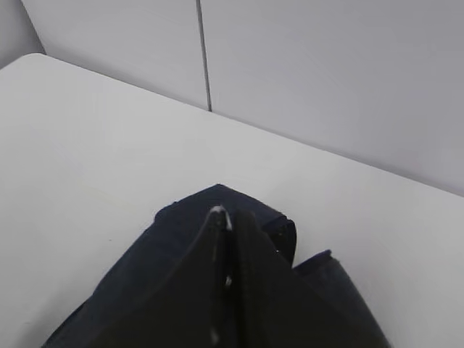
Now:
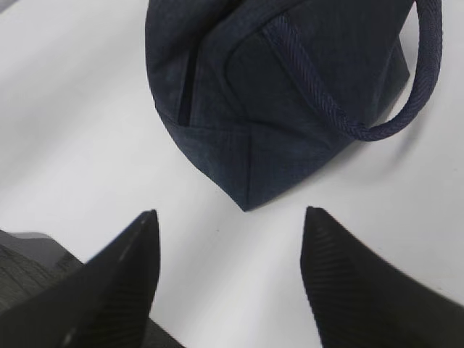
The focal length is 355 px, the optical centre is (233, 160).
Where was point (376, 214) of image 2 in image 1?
out of view
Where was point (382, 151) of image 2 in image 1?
out of view
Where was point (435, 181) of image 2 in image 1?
out of view
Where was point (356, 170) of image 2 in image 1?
out of view
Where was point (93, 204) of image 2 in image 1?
out of view
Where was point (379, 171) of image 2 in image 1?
out of view
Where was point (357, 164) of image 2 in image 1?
out of view
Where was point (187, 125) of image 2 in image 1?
out of view
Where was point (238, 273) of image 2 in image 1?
out of view
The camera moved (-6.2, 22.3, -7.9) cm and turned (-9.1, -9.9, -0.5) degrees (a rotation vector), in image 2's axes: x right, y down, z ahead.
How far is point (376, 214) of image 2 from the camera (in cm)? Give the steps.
Same point in image 1: out of view, so can't triangulate
Depth by eye: about 30.9 cm
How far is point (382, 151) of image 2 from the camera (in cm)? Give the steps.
Same point in image 1: out of view, so can't triangulate
Depth by eye: about 34.1 cm
